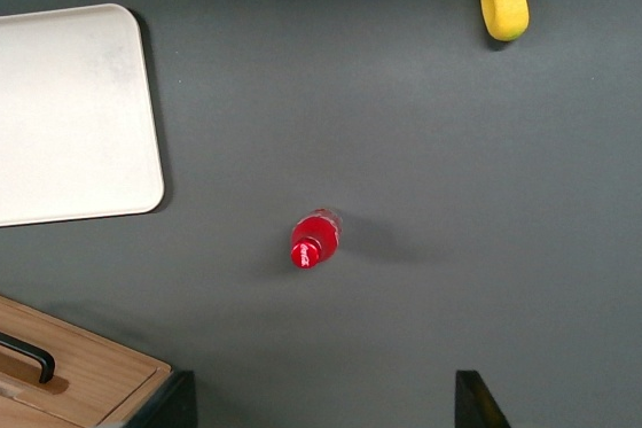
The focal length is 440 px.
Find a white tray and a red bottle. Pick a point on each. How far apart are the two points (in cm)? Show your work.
White tray: at (65, 138), depth ~ 59.6 cm
Red bottle: at (315, 235), depth ~ 44.1 cm
Gap in the image plane ~ 37.5 cm
Depth gap = 59.6 - 44.1 = 15.5 cm
Distance = sqrt(gap in the image plane**2 + depth gap**2) = sqrt(37.5**2 + 15.5**2) = 40.6 cm
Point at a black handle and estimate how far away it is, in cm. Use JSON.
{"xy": [20, 347], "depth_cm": 51.2}
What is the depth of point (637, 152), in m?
0.572
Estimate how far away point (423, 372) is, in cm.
62.7
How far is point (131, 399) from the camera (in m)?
0.547
